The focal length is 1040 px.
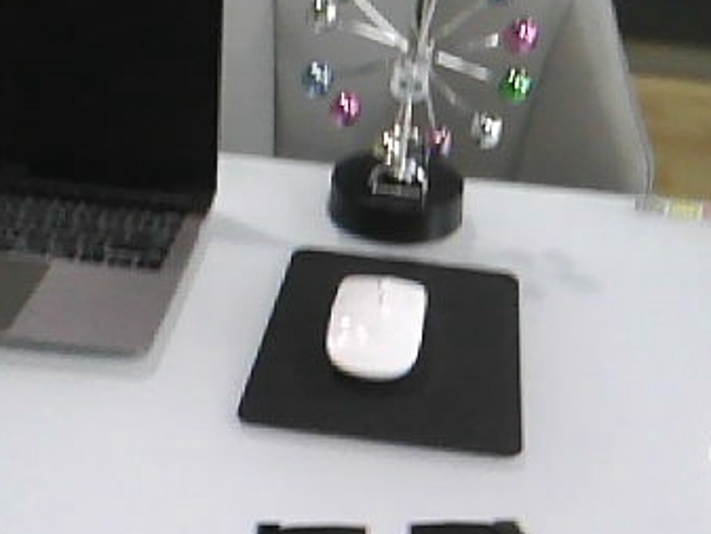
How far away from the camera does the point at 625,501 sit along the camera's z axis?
556 millimetres

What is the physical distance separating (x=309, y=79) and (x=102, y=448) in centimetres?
32.7

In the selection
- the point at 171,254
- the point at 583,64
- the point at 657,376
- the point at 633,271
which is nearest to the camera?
the point at 657,376

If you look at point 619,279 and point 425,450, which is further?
point 619,279

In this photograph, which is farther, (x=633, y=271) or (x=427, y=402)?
(x=633, y=271)

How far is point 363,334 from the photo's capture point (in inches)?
24.77

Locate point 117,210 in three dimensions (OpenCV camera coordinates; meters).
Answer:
(-0.174, -0.041, 0.765)

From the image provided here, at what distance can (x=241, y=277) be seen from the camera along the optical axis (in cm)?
71.6

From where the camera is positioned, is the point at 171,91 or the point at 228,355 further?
the point at 171,91

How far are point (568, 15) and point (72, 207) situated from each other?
490mm

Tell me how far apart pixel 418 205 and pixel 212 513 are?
32.2cm

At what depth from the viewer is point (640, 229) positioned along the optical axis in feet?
2.699

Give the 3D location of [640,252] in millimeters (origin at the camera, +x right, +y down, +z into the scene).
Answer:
(217, -11, 790)

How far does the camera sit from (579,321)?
70.4 cm

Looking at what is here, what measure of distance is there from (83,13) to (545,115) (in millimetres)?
432

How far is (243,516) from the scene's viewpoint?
52.4 centimetres

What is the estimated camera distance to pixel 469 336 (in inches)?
26.45

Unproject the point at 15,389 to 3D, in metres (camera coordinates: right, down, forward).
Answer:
(-0.194, 0.070, 0.595)

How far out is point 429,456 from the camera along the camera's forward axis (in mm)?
572

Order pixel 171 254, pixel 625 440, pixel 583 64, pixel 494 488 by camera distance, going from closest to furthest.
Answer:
pixel 494 488, pixel 625 440, pixel 171 254, pixel 583 64

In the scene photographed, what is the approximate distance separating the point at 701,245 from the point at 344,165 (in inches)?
11.18

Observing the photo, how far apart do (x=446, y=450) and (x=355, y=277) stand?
18.1 cm

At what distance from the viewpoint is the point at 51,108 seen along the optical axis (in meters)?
0.780
